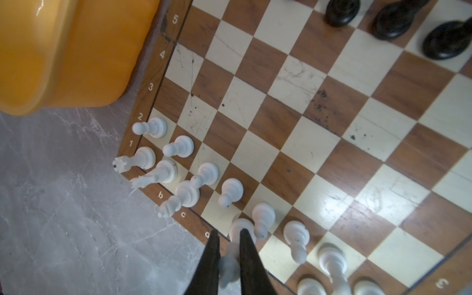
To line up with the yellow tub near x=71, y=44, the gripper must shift left.
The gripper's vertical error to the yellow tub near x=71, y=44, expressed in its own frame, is 9.3 cm up.
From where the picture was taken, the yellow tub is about 9.8 cm away.
